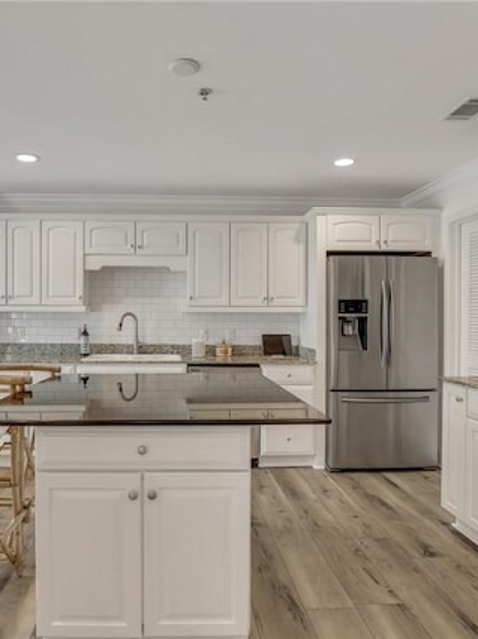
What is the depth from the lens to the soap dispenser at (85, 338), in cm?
478.9
